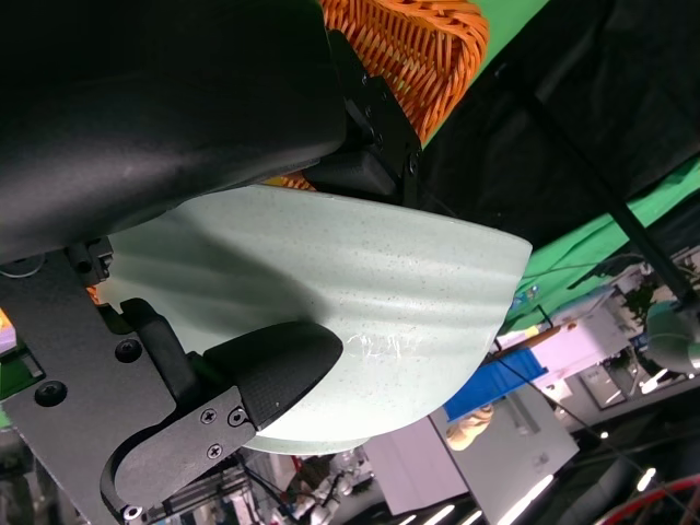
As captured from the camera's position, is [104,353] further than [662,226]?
No

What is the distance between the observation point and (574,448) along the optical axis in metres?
1.44

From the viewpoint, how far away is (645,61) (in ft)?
1.95

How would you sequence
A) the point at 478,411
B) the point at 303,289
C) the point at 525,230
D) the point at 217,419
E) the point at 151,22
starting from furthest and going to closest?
the point at 478,411 → the point at 525,230 → the point at 303,289 → the point at 217,419 → the point at 151,22

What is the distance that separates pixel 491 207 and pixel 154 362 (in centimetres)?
78.4

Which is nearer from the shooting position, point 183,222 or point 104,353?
point 104,353

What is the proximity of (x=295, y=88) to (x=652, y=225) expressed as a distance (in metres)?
0.92

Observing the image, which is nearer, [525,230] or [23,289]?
[23,289]

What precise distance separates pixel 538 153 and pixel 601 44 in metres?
0.18

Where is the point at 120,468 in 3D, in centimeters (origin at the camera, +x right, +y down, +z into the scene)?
(-4.0, 3.5, 7.1)

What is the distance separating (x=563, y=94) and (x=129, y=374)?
2.528 feet

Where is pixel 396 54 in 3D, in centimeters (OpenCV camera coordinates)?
(2.3, -12.2, 24.7)

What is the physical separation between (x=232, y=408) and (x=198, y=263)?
42 millimetres

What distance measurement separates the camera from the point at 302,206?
0.335ft

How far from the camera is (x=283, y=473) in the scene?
8.419 ft

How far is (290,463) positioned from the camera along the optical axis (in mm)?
2644

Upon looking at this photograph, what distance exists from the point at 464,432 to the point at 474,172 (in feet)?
2.11

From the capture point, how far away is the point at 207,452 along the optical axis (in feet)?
0.27

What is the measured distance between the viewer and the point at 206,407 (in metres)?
0.08

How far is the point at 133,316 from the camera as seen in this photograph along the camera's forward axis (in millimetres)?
78

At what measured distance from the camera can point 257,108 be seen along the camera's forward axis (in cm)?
6.4

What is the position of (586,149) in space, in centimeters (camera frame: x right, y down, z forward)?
(36.2, -18.0, 66.7)

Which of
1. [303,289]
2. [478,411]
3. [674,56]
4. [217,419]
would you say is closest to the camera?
[217,419]
